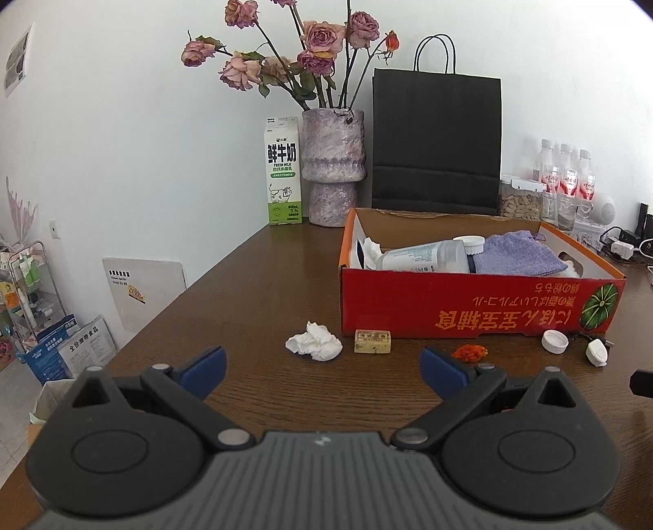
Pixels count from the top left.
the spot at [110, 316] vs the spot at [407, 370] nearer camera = spot at [407, 370]
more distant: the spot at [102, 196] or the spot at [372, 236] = spot at [102, 196]
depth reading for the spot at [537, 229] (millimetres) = 418
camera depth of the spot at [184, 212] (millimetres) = 807
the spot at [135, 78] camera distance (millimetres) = 659
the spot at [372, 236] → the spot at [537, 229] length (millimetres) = 290
